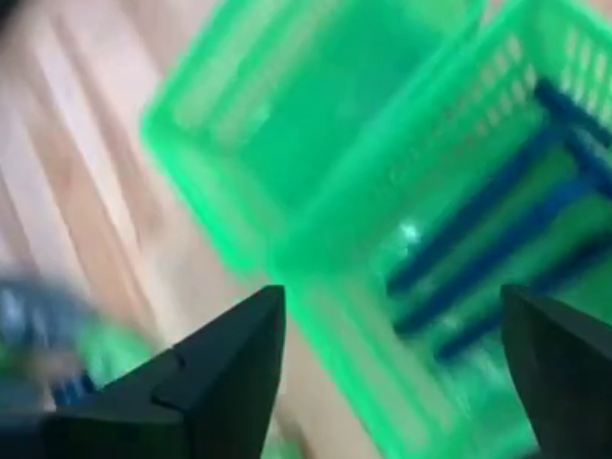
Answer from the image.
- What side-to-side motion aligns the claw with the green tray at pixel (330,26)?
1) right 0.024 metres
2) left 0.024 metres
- 2
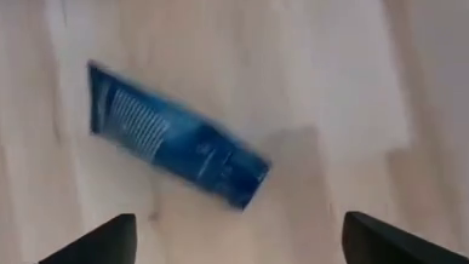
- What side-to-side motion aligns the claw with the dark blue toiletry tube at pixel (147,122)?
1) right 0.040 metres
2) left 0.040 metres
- 2
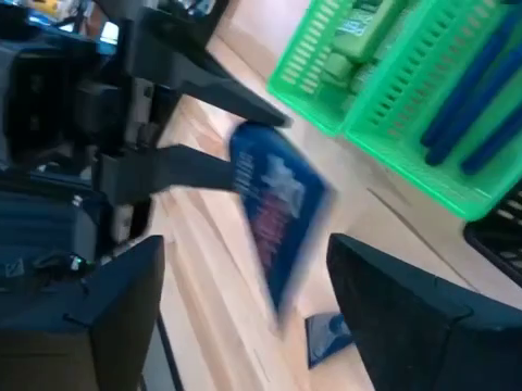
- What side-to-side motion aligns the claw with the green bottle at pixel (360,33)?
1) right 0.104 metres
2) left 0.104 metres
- 1
